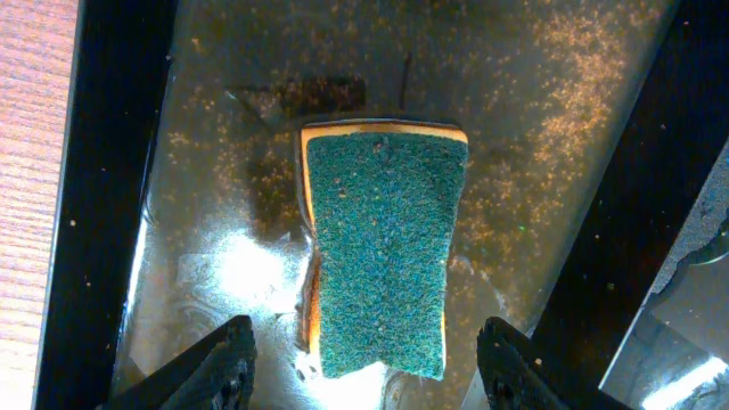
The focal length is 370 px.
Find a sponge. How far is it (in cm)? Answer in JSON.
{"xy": [383, 170], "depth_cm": 11.6}
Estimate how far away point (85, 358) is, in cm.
12.7
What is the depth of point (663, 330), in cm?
18.4
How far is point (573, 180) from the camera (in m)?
0.159
